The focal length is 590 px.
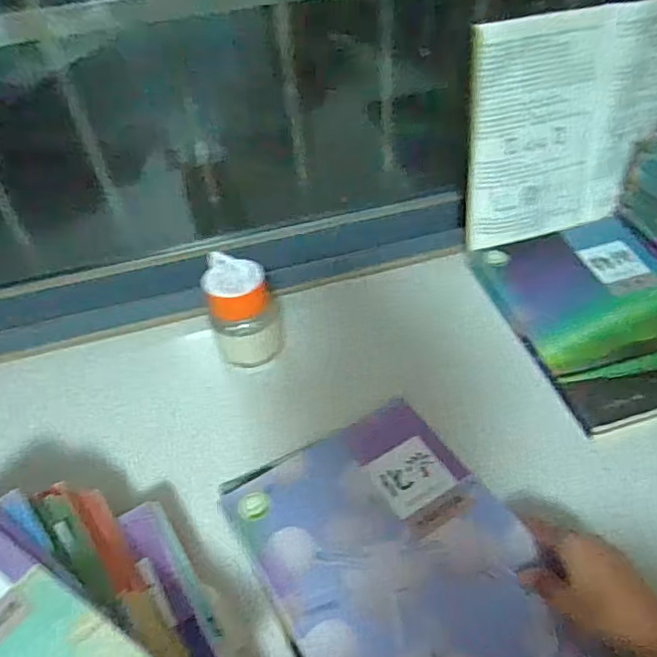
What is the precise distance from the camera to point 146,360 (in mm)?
737

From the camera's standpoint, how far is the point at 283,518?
0.525m

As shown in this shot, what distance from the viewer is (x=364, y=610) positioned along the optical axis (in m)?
0.460

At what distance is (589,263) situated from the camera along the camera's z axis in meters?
0.736

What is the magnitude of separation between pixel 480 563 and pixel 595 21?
2.047ft

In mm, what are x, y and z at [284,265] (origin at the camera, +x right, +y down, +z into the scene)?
(-57, -82, 787)

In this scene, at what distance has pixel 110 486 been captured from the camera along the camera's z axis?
576 millimetres

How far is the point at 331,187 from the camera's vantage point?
0.789 metres

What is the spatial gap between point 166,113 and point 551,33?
17.95 inches

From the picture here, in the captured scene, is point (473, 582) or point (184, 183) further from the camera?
point (184, 183)

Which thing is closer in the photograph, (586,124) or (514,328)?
(514,328)

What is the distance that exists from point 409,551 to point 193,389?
1.187 feet

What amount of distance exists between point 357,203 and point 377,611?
523 millimetres

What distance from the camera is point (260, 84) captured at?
720 millimetres

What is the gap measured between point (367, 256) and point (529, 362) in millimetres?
284

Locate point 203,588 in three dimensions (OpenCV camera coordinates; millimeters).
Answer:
(-100, 209, 464)

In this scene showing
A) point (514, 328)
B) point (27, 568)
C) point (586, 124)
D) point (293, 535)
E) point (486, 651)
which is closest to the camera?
point (27, 568)

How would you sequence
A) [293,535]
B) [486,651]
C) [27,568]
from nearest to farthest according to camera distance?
[27,568] < [486,651] < [293,535]

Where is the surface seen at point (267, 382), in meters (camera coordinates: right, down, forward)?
(-0.074, 0.068, 0.722)

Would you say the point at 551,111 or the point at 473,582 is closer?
the point at 473,582

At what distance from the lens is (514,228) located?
0.790 meters

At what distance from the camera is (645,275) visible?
0.718 m

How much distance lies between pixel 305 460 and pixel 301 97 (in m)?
0.439
